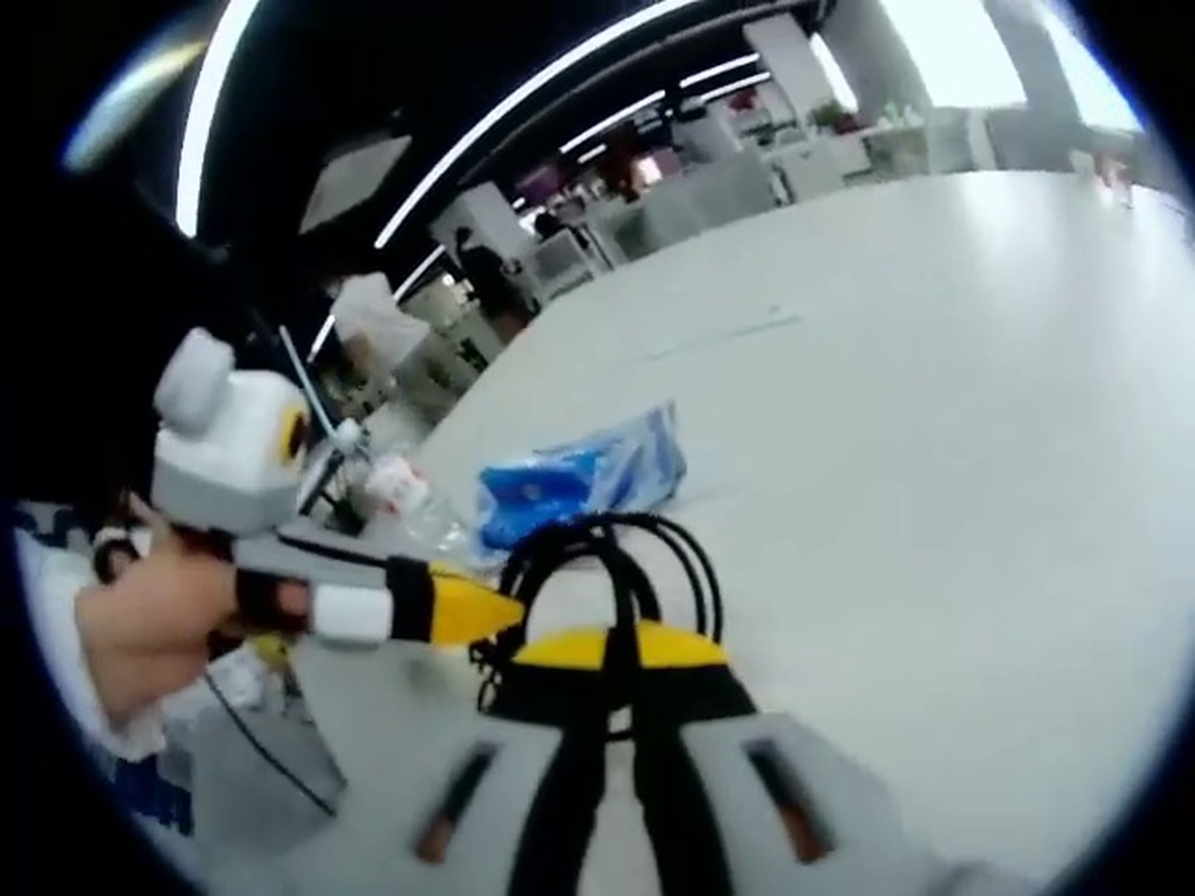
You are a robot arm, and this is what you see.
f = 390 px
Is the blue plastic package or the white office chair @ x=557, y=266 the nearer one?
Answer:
The blue plastic package
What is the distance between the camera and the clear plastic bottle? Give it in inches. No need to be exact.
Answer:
15 inches
